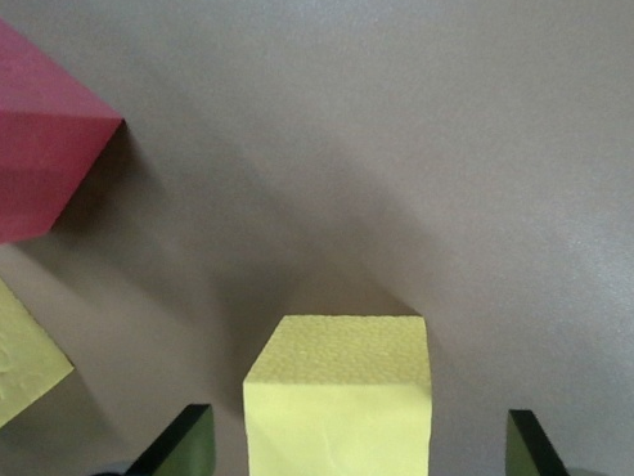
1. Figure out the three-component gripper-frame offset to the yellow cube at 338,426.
0.5 cm to the left, 1.1 cm up and 1.7 cm back
